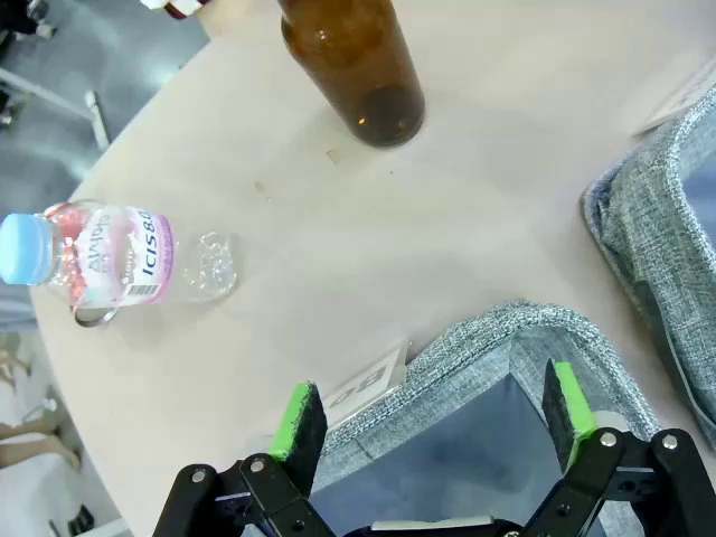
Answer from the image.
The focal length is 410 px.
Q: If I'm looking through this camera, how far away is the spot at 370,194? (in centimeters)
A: The distance between the camera and the spot at 370,194 comes out to 26.2 centimeters.
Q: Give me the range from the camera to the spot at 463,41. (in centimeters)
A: The camera sees the spot at 463,41 at a depth of 25.4 centimeters.
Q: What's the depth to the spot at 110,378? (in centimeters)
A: Relative to the camera, the spot at 110,378 sits at a depth of 31.6 centimeters.
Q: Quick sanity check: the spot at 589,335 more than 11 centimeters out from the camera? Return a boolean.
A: true
